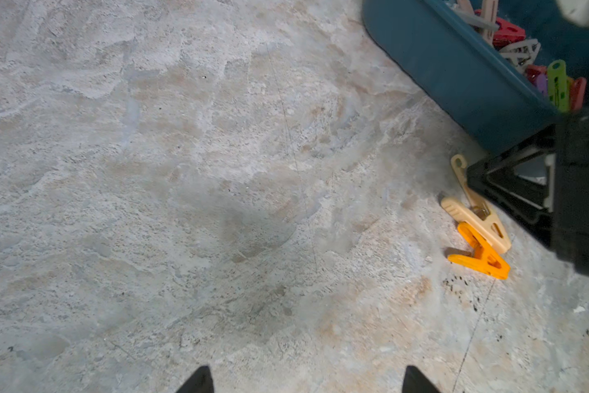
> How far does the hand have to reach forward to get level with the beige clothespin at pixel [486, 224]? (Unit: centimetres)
11.9 cm
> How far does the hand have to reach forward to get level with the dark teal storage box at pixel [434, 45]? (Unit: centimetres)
17.1 cm
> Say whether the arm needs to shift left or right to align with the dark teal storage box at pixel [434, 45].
Right
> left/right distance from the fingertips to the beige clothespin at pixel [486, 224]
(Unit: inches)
5.3 in to the right
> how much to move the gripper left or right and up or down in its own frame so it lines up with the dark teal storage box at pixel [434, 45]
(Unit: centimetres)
9.3 cm to the right and 10.0 cm up
